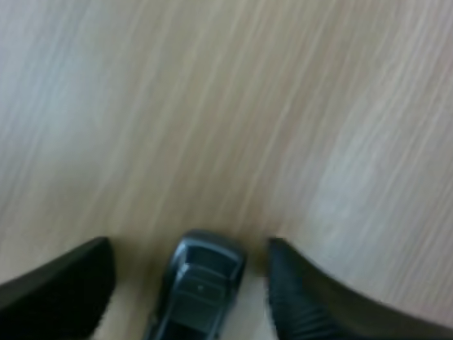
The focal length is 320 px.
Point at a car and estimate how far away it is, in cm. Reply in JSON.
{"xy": [195, 294], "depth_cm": 8.5}
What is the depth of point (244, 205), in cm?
9.9
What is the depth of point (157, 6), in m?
0.088
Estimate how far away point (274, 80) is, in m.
0.093
